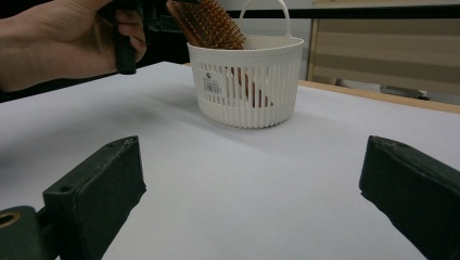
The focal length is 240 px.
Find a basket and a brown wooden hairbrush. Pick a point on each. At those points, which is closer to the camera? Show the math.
Basket: pixel (244, 78), depth ~ 27.3 cm
Brown wooden hairbrush: pixel (212, 30), depth ~ 32.2 cm
Compare the depths: 27.3 < 32.2
Answer: basket
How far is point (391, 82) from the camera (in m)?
1.244
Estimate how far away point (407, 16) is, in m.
0.850
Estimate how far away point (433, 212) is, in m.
0.065
